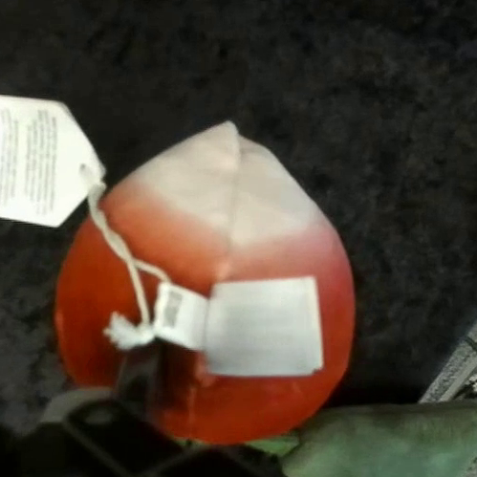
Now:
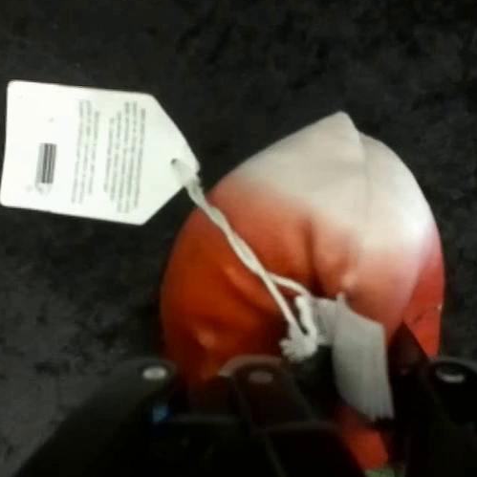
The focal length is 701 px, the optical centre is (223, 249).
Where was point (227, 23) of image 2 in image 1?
[132, 26]
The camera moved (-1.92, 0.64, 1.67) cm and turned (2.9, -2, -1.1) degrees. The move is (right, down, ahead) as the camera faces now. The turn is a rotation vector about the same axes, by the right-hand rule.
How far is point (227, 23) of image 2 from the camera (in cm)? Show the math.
Same point in image 1: (132, 26)
Lens distortion: small
Corrected for the turn = (132, 26) rotated by (-2.9, 2, 1.1) degrees = (162, 64)
Disparity in x = 162 − 227 = -65 px
Pixels from centre = 162 − 223 = -61 px
Depth = (focal length × move right − pixels from centre × move ahead) / disparity = (701 × (-1.92) − (-61) × 1.67) / (-65) = (-1345.92 − (-101.87)) / (-65) = -1244.05 / (-65) = 19.1 cm
